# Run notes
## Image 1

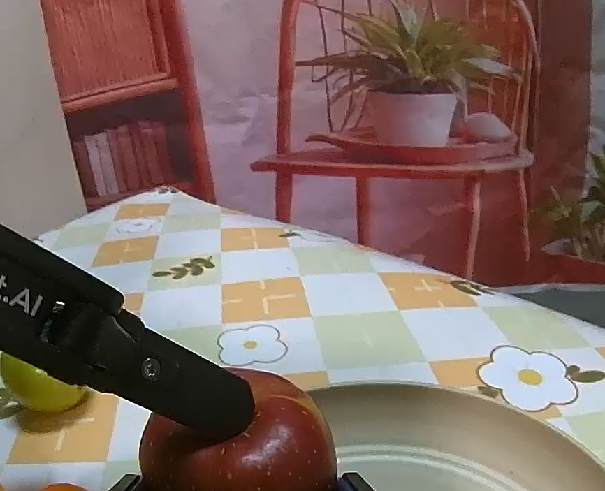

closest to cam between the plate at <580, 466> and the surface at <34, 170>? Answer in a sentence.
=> Looking at the plate at <580, 466> and the surface at <34, 170>, the camera sits closer to the plate at <580, 466>.
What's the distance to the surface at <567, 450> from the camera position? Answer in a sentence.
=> The surface at <567, 450> is at a depth of 17.0 centimetres.
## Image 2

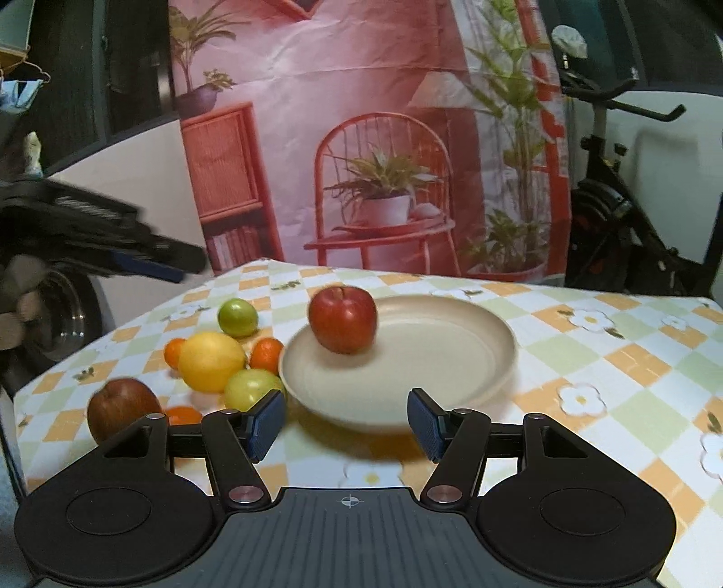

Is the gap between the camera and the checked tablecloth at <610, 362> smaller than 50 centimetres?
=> Yes.
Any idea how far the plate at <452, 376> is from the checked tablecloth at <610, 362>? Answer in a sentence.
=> The 3D distance between the plate at <452, 376> and the checked tablecloth at <610, 362> comes to 15.2 centimetres.
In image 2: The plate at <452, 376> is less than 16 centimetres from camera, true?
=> No.
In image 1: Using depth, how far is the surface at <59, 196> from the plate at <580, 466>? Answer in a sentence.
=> Between the surface at <59, 196> and the plate at <580, 466>, the distance is 113.3 centimetres.
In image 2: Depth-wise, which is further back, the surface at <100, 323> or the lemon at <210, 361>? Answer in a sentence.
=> Of the surface at <100, 323> and the lemon at <210, 361>, the more remote from the camera is the surface at <100, 323>.
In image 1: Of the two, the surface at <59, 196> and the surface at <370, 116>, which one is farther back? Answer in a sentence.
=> Of the surface at <59, 196> and the surface at <370, 116>, the more distant from the viewpoint is the surface at <59, 196>.
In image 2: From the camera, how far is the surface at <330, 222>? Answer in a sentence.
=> The z-distance from the camera to the surface at <330, 222> is 92.4 centimetres.
